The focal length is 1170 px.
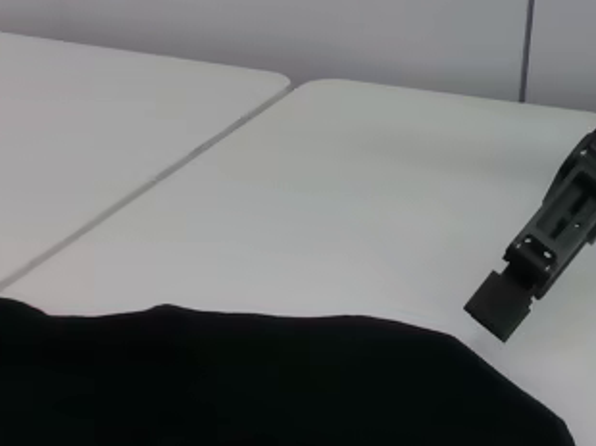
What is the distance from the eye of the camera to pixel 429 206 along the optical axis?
2.175 feet

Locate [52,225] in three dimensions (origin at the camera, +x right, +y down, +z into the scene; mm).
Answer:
(-130, 1, 627)

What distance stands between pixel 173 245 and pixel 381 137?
0.21m

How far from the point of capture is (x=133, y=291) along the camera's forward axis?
56.1cm

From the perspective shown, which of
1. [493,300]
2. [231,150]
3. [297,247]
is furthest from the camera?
[231,150]

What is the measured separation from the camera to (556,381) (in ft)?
1.62

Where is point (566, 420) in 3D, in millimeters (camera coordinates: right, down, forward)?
(106, 78, 467)

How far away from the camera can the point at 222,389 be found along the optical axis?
0.46 metres

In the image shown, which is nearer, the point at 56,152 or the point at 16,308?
the point at 16,308

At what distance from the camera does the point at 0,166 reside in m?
0.70

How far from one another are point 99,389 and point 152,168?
0.864ft

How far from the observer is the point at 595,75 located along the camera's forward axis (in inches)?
33.39

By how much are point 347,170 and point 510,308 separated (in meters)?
0.27

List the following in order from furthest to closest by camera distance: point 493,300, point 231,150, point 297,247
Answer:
point 231,150 > point 297,247 > point 493,300

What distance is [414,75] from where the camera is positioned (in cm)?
89.0

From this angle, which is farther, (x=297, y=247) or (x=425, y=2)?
(x=425, y=2)

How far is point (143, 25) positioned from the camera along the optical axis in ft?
3.11

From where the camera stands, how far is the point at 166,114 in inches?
31.59

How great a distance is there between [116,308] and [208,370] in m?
0.09

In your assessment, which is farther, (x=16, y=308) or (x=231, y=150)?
(x=231, y=150)

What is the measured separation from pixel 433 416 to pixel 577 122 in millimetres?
417

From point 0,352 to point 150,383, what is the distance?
0.07 metres

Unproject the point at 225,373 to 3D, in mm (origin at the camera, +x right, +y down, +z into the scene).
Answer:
(-28, 60, 469)
